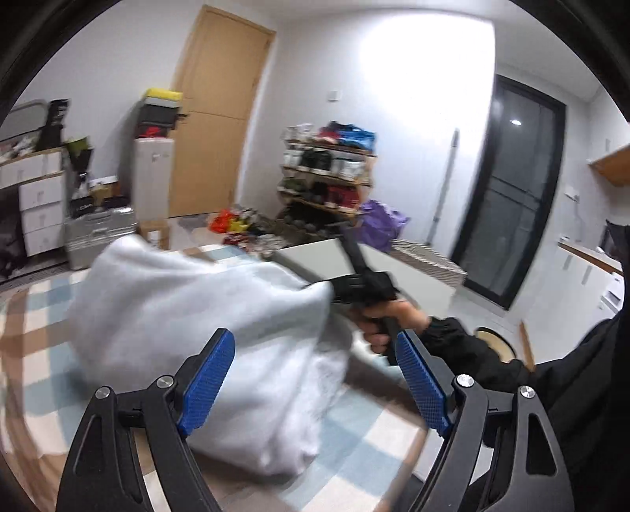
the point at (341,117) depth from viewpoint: 1.5m
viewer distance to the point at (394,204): 1.4m
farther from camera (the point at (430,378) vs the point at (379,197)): the point at (379,197)
